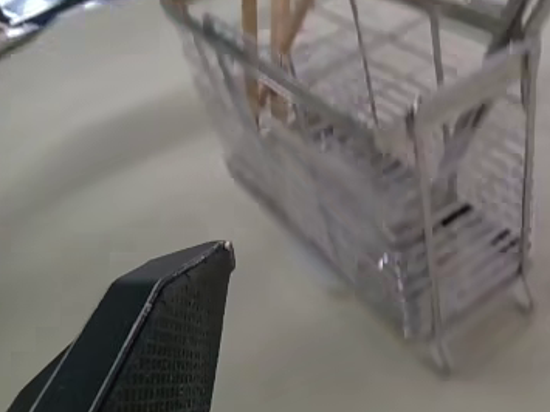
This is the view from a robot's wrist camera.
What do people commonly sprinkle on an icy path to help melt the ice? Salt
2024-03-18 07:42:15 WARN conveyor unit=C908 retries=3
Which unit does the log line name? The log line names unit C908.
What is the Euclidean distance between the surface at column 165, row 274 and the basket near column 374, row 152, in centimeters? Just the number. 13.8
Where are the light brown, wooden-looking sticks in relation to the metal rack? Inside it
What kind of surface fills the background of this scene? A plain, pale, off-white surface
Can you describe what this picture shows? A blurry close view of a metal wire holder with some utensils standing in it on a pale surface, with a dark gripper finger at the lower left.
